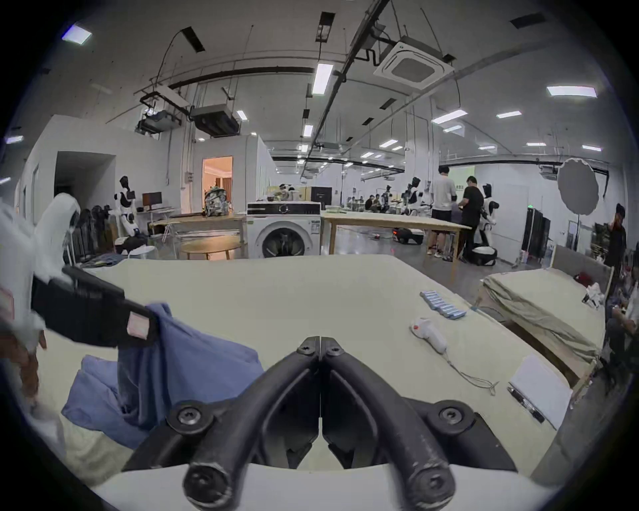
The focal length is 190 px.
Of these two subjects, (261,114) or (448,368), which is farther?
(261,114)

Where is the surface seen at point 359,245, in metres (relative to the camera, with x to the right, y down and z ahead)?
(0.849, -0.208, 3.930)

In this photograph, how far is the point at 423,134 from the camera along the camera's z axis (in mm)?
5129

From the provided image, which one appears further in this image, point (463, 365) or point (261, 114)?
point (261, 114)

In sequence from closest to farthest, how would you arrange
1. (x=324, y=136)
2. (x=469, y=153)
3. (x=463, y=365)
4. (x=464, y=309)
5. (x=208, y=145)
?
(x=463, y=365) → (x=464, y=309) → (x=208, y=145) → (x=469, y=153) → (x=324, y=136)

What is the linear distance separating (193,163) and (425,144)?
319.11 inches

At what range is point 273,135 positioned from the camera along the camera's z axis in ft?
25.220

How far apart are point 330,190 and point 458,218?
5822 mm

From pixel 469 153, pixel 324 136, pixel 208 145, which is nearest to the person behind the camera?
pixel 208 145

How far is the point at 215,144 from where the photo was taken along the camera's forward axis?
5067 millimetres

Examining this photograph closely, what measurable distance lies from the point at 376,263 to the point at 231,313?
73.0cm

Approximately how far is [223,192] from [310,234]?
91.5cm

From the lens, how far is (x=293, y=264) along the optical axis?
0.907 meters

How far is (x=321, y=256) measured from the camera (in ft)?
3.400

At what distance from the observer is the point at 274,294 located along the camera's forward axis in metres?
0.617

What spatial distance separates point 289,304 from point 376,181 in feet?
28.473

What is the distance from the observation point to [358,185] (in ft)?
26.570

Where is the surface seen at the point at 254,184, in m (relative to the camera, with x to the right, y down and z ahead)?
(-2.162, -2.366, 5.783)

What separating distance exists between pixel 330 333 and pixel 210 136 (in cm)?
740.5

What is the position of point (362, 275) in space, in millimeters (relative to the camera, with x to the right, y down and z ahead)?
(185, 85, 802)

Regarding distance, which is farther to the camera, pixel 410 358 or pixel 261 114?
pixel 261 114

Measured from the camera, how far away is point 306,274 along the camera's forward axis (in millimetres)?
798

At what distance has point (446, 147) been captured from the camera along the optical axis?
20.041 ft
